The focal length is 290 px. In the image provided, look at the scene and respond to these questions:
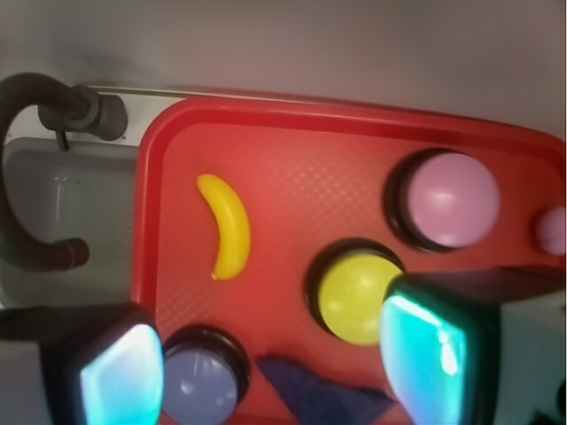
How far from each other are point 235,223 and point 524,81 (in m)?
0.222

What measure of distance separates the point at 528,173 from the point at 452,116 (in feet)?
0.290

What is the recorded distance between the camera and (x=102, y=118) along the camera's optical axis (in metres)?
0.233

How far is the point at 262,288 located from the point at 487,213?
0.603ft

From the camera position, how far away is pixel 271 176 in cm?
24.9

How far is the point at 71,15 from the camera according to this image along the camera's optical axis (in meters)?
0.161

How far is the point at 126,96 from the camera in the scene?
0.262 meters

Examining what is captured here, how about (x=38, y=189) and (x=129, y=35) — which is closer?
(x=129, y=35)

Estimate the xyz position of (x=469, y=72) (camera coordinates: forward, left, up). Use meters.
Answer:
(0.174, -0.127, 0.092)

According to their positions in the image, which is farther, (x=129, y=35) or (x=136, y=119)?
(x=136, y=119)

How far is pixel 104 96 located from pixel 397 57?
0.226 m

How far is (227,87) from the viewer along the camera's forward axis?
0.781ft

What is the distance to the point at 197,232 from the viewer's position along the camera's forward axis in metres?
0.253

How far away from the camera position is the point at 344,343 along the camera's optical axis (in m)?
0.250

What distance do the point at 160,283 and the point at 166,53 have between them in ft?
0.605

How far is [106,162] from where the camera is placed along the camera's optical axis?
266mm

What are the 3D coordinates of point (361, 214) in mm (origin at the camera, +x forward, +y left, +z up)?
(246, -77, 2)

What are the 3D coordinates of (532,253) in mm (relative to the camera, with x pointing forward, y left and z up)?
(239, -234, -33)

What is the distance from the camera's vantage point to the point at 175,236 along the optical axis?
25.4cm

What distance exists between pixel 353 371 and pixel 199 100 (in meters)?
0.267

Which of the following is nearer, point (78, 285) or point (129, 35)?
point (129, 35)
